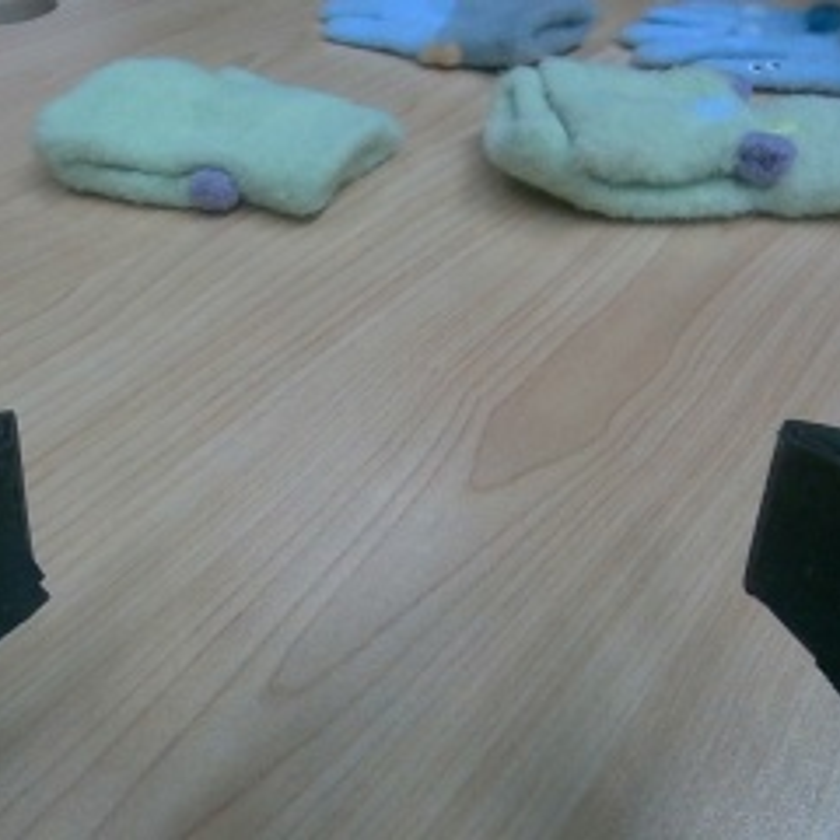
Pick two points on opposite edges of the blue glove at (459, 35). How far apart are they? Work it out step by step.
Real size ≈ 11.2 cm
Opposite edges: (327, 35), (582, 35)
Size in pixels = 582 - 327 = 255 px
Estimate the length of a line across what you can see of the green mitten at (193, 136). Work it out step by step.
Real size ≈ 11.3 cm
Opposite edges: (41, 116), (378, 161)
Size in pixels = sqrt((378 - 41)^2 + (161 - 116)^2) = 340 px
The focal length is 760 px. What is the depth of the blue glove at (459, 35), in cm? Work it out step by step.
Distance = focal length * real size / size in pixels = 760 * 11.2 / 255 = 33.4 cm
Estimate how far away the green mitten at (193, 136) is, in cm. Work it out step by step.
Distance = focal length * real size / size in pixels = 760 * 11.3 / 340 = 25.3 cm
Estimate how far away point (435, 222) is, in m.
0.235
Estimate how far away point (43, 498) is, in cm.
16.3
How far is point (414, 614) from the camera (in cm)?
13.9
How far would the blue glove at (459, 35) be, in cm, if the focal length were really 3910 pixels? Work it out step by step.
Distance = focal length * real size / size in pixels = 3910 * 11.2 / 255 = 171.7 cm
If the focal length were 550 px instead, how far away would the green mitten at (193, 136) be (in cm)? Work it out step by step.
Distance = focal length * real size / size in pixels = 550 * 11.3 / 340 = 18.3 cm
